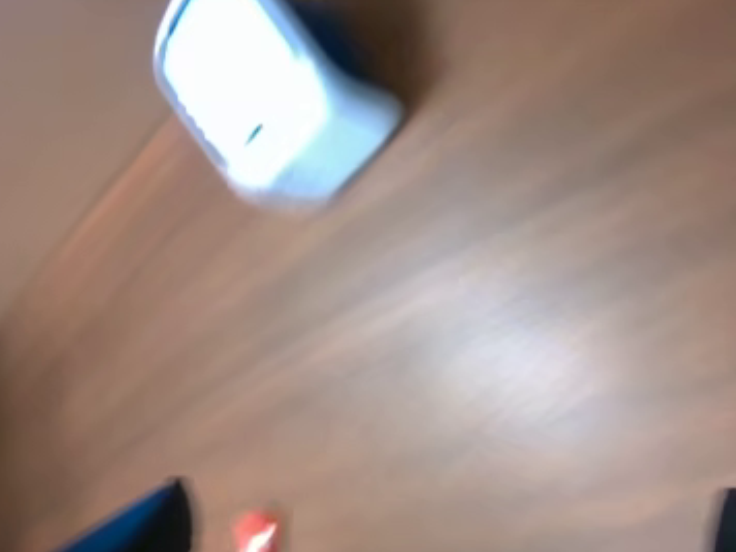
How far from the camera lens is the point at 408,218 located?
0.394m

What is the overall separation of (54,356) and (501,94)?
664mm

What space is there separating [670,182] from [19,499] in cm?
94.2

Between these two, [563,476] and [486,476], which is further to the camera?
[486,476]

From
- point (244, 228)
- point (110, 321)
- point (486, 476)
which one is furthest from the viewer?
point (110, 321)

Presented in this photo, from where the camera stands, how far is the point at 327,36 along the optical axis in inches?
16.89

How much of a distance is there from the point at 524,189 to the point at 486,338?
8.2 cm

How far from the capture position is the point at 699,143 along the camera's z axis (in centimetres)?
26.6

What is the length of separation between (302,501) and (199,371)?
156mm

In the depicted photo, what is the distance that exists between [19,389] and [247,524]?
0.520 metres

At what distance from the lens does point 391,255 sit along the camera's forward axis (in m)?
0.405

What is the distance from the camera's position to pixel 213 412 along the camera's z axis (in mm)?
564

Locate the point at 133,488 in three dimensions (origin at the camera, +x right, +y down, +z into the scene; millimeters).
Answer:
(-224, 206, 681)

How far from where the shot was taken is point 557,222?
31.9cm

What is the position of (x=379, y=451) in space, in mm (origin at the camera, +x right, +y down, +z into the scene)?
(8, 109, 421)

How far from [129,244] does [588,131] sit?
48.7 cm

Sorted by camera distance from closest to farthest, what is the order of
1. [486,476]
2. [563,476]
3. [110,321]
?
[563,476]
[486,476]
[110,321]

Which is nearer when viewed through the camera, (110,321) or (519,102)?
(519,102)

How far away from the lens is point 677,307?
10.89 inches

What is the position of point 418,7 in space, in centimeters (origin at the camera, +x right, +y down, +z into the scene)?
(3.0, -15.4, 38.0)

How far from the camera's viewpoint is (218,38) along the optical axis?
38.7 centimetres

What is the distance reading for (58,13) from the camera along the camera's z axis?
17.54 inches

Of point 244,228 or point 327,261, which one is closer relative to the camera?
point 327,261
